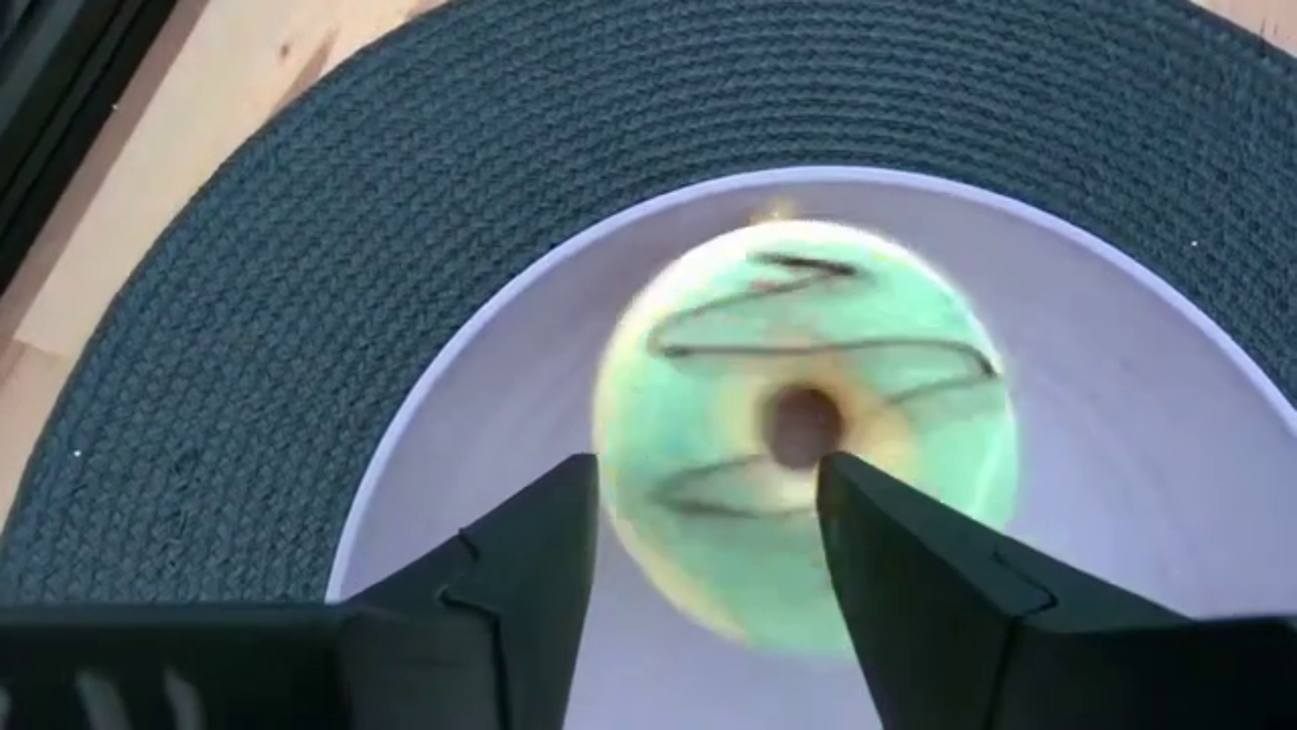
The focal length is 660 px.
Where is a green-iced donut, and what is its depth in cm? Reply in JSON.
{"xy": [890, 439], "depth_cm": 10.7}
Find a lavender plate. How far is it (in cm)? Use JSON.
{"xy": [1135, 406], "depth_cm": 12.4}
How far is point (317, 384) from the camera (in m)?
0.141
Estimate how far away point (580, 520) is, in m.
0.090
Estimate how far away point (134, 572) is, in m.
0.135
